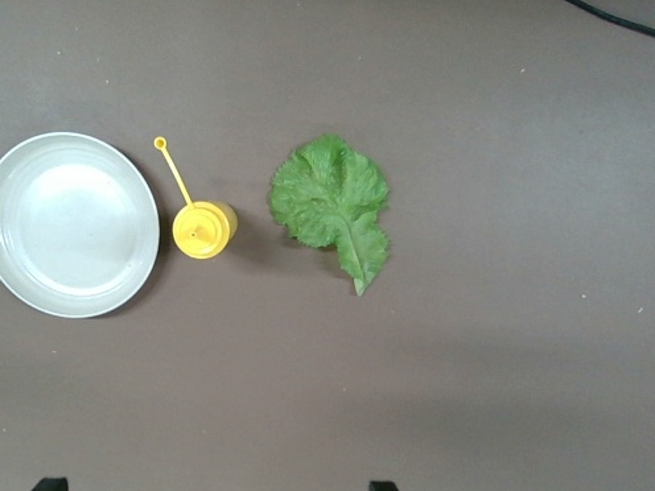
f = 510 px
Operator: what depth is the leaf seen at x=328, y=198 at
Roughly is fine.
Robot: 54 centimeters
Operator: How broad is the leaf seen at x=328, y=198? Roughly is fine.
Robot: 14 centimeters
